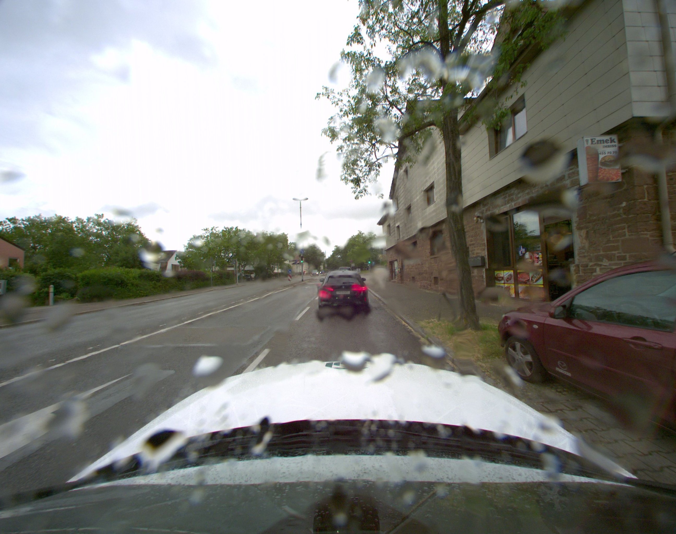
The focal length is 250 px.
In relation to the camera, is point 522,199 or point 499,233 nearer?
point 522,199

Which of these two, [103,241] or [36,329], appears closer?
[36,329]

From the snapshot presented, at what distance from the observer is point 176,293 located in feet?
68.6

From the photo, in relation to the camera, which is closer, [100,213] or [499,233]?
[499,233]

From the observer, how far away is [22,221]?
48.5 meters

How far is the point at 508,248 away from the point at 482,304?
201cm

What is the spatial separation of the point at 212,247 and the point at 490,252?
53.0m

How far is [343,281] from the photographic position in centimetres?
876

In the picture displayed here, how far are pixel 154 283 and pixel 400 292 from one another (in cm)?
1861

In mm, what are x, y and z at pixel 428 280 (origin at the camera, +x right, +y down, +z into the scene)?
(4979, 894, 14771)

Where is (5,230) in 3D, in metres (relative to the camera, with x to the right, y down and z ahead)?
(-64.39, -6.66, 48.30)

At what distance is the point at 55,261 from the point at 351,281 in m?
49.0

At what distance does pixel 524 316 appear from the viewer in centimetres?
310

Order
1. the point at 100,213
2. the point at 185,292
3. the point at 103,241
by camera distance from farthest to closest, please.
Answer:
the point at 100,213
the point at 103,241
the point at 185,292

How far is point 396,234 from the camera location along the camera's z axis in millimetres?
20962

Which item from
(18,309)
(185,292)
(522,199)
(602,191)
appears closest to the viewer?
(602,191)

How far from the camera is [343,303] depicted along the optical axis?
8681 mm

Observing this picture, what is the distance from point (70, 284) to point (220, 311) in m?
14.5

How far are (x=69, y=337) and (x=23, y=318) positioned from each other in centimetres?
689

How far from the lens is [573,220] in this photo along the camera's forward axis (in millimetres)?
5753

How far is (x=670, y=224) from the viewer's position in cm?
463

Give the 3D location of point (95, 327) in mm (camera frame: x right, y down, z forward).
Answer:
(-7419, 1832, 7602)

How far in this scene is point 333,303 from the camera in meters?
8.71
